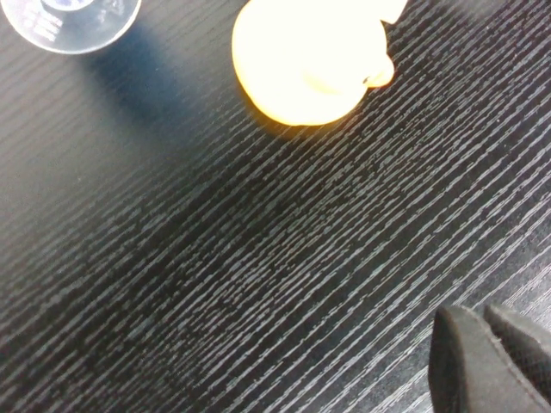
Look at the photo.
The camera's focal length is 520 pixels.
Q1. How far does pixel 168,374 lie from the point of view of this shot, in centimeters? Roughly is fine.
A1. approximately 18 cm

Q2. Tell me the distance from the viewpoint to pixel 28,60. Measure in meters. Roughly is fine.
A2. approximately 0.19 m

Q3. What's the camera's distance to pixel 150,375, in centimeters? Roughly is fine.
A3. approximately 18 cm

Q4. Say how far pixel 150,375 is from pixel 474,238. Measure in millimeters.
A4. approximately 126 mm

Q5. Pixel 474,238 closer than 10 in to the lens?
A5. yes

